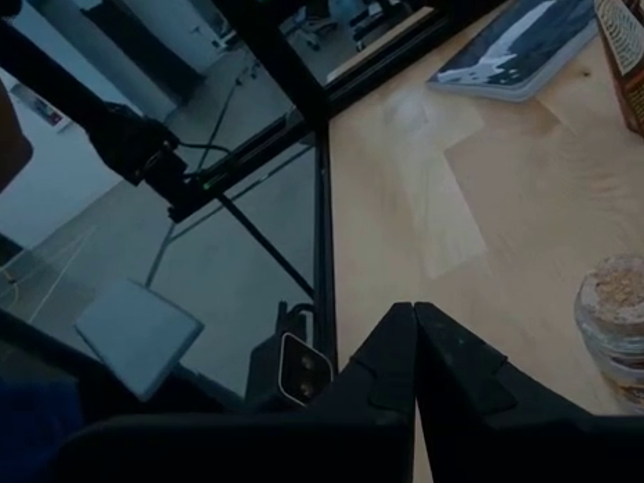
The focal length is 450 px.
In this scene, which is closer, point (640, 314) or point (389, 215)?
point (640, 314)

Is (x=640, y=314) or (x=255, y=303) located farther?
(x=255, y=303)

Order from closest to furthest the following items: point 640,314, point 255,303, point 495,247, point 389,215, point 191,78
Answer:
point 640,314 < point 495,247 < point 389,215 < point 255,303 < point 191,78

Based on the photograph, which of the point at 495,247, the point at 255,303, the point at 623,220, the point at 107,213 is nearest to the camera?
the point at 623,220

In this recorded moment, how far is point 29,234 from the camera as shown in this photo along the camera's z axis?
196.98 inches

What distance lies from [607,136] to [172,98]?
5.466 metres

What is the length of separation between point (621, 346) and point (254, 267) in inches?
84.94

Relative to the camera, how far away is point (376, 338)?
0.082m

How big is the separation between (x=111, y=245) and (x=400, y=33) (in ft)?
13.215

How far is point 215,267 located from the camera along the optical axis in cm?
255.6

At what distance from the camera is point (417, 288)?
0.966 ft

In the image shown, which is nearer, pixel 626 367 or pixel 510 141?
pixel 626 367

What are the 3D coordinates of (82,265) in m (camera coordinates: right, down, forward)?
(-2.108, 0.211, 4.213)

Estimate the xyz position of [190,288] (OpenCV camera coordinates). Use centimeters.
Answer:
(-71.7, 26.1, 257.0)

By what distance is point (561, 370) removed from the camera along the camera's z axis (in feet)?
0.647

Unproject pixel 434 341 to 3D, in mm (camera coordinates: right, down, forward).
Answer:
(21, 18, 80)

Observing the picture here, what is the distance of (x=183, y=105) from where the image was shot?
5.319 m

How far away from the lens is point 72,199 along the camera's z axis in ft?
16.408

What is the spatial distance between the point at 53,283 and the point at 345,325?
479.2 centimetres

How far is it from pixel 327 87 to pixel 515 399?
0.622 metres

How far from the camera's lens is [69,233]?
539.5cm

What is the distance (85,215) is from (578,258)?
19.779ft

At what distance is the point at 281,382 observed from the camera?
0.239 m
